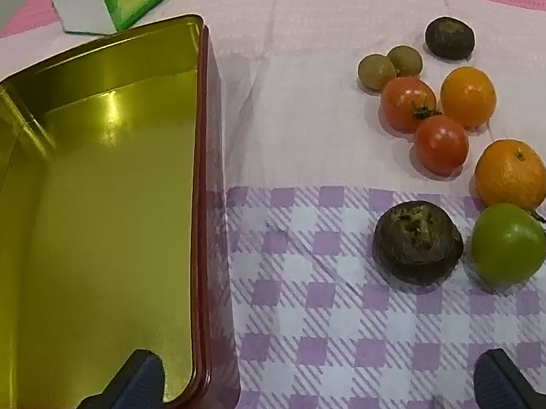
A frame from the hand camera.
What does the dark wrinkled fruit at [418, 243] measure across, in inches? 1.5
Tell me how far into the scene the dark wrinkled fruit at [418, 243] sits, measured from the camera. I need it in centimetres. 17.0
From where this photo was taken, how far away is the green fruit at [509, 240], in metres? 0.161
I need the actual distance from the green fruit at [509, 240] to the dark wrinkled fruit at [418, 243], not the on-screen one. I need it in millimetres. 41
